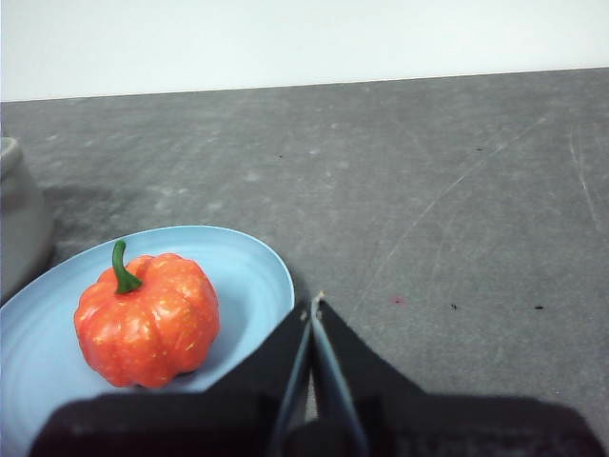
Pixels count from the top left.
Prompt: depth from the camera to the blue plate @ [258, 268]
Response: 32.1 centimeters.

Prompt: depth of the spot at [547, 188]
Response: 39.2 centimeters.

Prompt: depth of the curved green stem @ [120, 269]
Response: 24.0 centimeters.

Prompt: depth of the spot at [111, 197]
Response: 46.0 centimeters.

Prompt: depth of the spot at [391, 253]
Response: 33.8 centimeters.

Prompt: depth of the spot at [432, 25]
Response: 66.6 centimeters.

